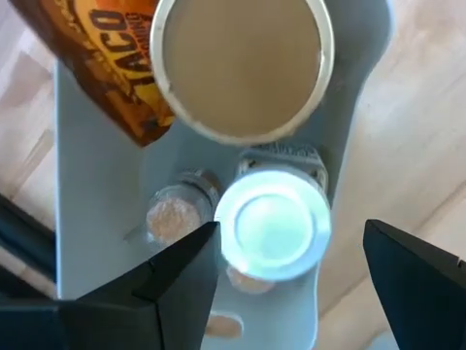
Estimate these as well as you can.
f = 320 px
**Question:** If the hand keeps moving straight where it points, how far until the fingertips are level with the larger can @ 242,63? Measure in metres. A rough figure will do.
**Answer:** 0.01 metres

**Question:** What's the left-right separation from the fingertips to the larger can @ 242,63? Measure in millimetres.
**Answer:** left: 18 millimetres

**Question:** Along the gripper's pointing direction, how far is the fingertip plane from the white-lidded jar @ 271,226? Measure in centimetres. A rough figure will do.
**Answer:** 1 centimetre

